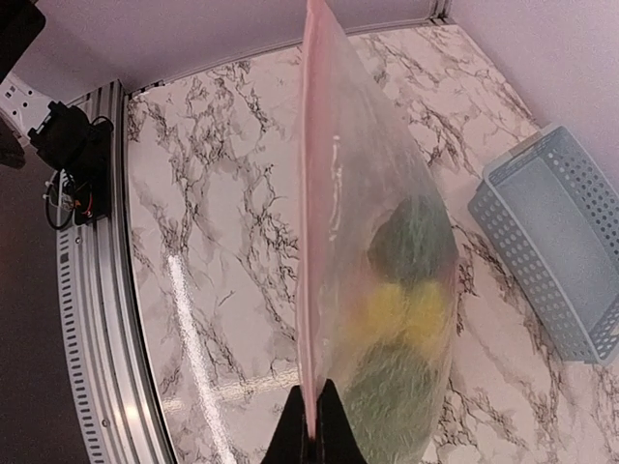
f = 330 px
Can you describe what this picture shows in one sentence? A black gripper is at a see-through bag with a pink edge and green and yellow colours showing, above a marble-patterned surface with a pale basket to the right and a metal rail to the left.
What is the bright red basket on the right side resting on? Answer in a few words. The basket is pale blue-grey, on a marble-patterned surface.
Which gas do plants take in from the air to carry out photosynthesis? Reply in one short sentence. Plants take in carbon dioxide for photosynthesis.
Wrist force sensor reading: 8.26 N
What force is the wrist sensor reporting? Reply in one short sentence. The wrist sensor is reporting a force of 8.26 N.
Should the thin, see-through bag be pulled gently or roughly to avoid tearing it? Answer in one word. Gently
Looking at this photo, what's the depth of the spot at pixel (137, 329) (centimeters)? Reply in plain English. 39.0 cm from the camera.
